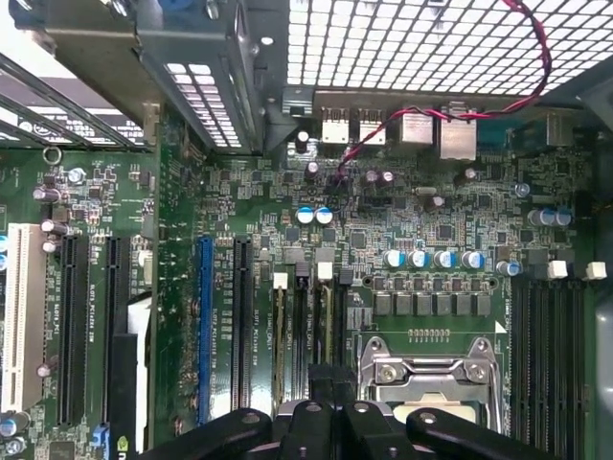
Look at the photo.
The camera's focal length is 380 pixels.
1. Of the two, the surface at (218,93) and the surface at (604,270), which is closest to the camera?
surface at (218,93)
2. What depth does the camera see the surface at (162,439) at (mm)?
127
3. In three-dimensional space, how far apart are the surface at (604,270) and the surface at (351,94) (mm)?
149
4. Tell me the distance from the camera to the surface at (351,94). Use mm.
160
